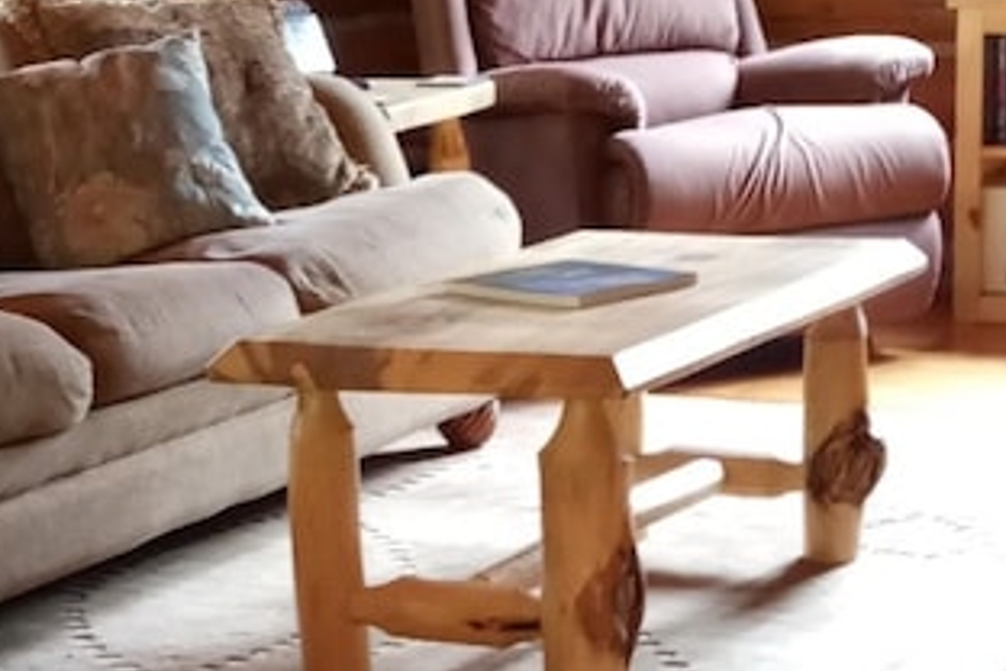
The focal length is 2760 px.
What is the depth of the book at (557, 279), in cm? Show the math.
Opposite edges: (451, 287), (694, 285)
Real size ≈ 33.2 cm
Size in the image = √((694 - 451)² + (287 - 285)²) = 243 px
Depth = focal length × real size / size in the image = 2760 × 33.2 / 243 = 377.1 cm
